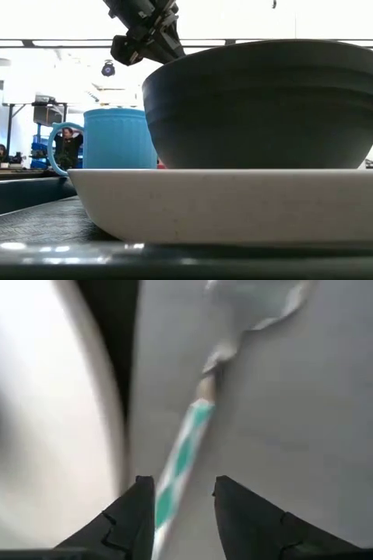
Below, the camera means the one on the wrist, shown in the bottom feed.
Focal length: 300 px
Measured in the wrist cam image, the fork at [186, 452]'s vertical distance from the end effector's aim line is 0.5 centimeters up.
The approach-axis offset between the TCP and the fork at [186, 452] is 2.5 centimeters.
